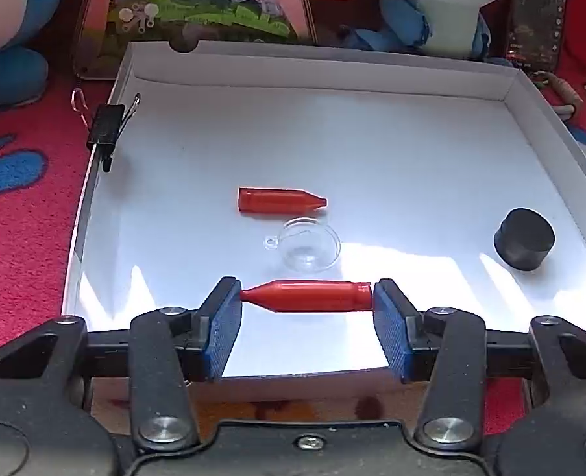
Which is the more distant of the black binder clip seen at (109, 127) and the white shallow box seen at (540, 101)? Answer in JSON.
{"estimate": "white shallow box"}
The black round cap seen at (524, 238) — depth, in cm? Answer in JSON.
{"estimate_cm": 25.1}
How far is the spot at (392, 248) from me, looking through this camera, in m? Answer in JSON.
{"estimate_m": 0.256}
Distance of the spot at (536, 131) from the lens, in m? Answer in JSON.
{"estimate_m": 0.327}
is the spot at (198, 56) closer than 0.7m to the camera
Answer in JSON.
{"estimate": true}
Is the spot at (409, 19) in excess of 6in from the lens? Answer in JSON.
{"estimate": true}
